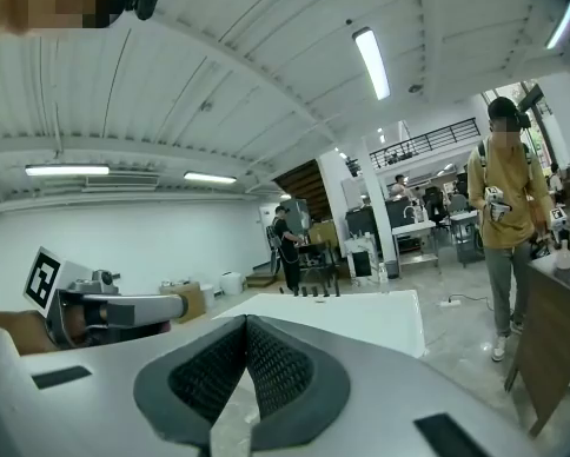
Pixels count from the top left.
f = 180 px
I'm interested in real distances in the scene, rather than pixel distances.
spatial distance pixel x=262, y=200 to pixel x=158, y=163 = 3.53 m.
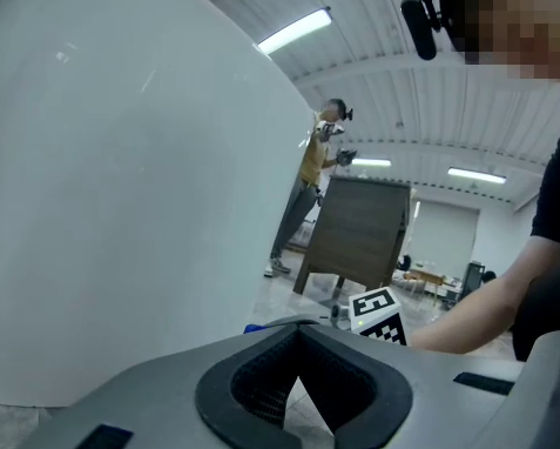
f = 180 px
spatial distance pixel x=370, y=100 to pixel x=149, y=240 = 3.55 m.
